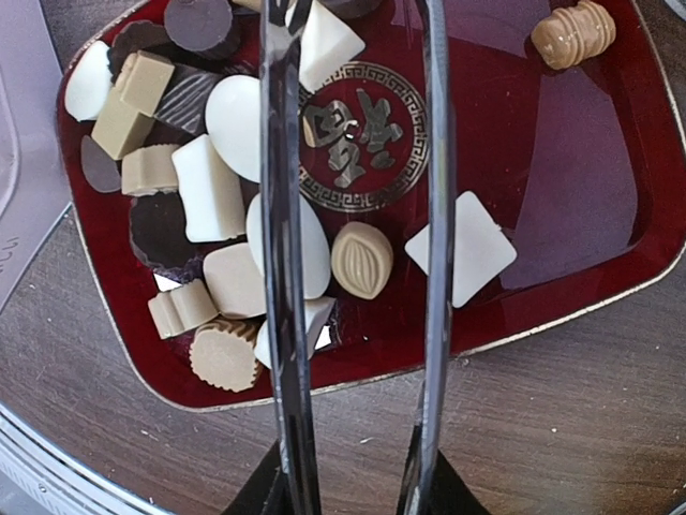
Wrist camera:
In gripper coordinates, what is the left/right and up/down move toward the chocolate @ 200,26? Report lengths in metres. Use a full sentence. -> In the gripper frame, pointing the fingers straight at the chocolate @ 200,26 calls for a shift of 0.054 m left and 0.119 m up.
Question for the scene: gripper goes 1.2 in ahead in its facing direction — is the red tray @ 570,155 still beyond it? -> Yes
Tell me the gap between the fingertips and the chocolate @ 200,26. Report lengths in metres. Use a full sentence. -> Right now, the chocolate @ 200,26 is 0.147 m from the gripper tips.
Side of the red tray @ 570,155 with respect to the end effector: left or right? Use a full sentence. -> Relative to the gripper, the red tray @ 570,155 is on the right.
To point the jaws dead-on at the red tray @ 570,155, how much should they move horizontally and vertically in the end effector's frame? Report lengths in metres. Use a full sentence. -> In the gripper's own frame, pointing the fingers straight at the red tray @ 570,155 calls for a shift of 0.081 m right and 0.075 m up.
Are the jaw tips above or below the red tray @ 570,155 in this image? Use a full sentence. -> In the image, the jaw tips are below the red tray @ 570,155.
